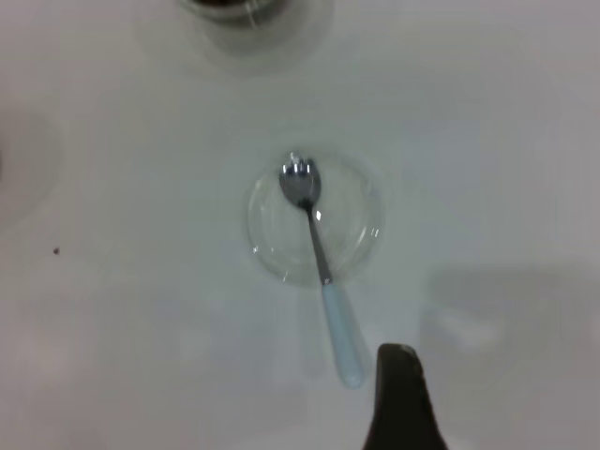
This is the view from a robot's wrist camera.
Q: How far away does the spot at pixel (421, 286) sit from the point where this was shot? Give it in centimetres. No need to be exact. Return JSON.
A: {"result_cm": 34}
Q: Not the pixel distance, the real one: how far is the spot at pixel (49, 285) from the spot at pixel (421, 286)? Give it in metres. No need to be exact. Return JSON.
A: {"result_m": 0.24}
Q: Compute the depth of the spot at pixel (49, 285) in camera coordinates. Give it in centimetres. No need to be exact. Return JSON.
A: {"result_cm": 38}
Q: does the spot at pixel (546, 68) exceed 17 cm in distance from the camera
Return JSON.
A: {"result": true}
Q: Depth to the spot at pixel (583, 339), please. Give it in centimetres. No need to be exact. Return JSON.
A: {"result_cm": 32}
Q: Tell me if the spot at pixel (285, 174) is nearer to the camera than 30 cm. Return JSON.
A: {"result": false}
